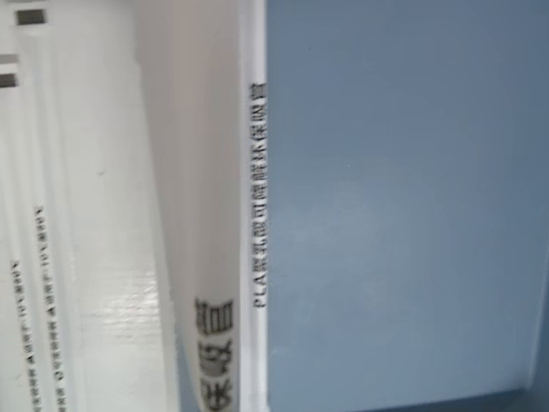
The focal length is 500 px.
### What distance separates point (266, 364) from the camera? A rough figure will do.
approx. 23cm

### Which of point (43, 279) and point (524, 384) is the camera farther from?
point (524, 384)

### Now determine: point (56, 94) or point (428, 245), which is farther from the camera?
point (428, 245)

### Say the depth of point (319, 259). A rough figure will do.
approx. 22cm

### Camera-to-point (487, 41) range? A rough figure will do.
approx. 20cm

